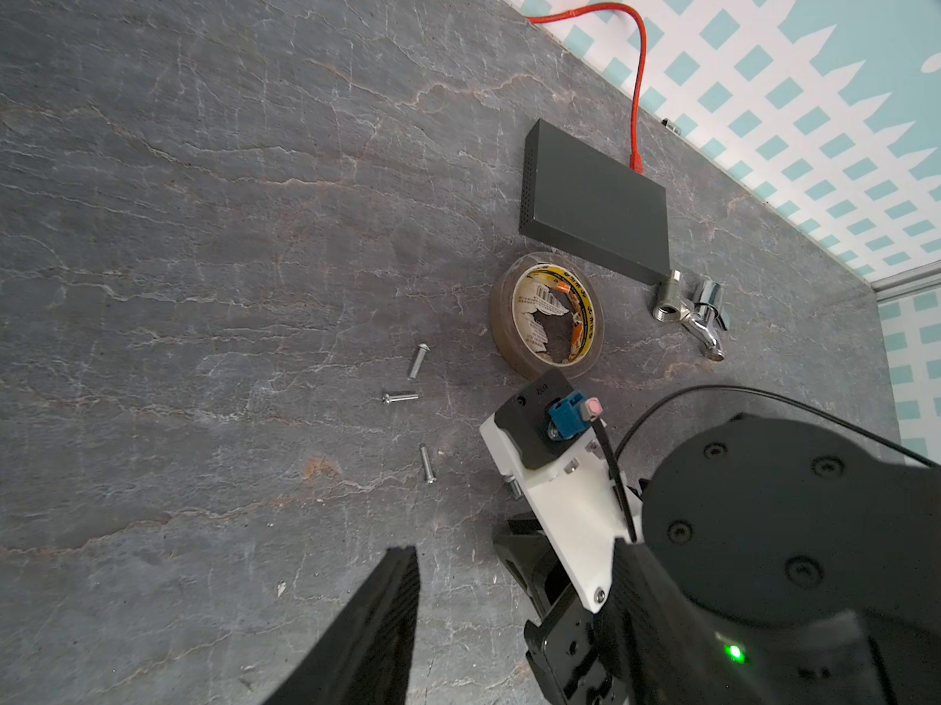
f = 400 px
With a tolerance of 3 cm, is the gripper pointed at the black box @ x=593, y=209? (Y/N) N
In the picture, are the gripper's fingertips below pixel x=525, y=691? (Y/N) N
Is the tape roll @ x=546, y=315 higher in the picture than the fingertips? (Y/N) Y
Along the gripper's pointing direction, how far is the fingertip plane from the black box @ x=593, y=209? ~31.1 cm
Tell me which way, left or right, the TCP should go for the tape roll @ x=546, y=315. right
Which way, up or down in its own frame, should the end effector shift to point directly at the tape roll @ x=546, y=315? down
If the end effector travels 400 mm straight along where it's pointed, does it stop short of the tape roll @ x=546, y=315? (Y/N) N
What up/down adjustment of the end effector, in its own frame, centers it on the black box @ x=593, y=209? 2.9 cm up
